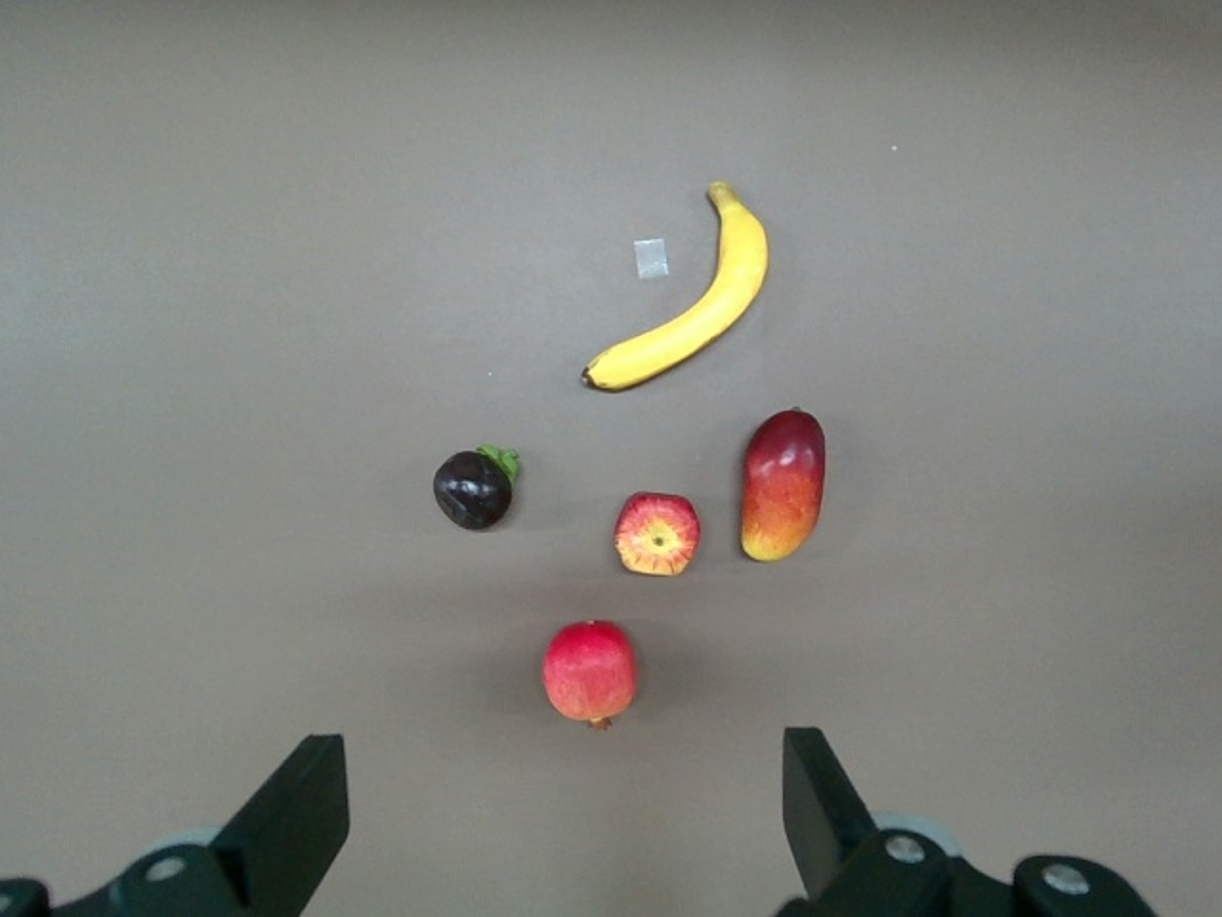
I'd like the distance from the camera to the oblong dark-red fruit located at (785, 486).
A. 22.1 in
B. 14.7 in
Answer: A
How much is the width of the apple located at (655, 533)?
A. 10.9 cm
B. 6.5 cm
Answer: B
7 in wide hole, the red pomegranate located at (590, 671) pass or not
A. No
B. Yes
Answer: B
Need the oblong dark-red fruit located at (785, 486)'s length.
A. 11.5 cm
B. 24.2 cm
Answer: A
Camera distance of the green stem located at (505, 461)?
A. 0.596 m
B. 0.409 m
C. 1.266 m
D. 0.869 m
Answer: A
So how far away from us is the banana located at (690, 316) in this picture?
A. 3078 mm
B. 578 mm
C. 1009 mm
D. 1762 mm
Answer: B
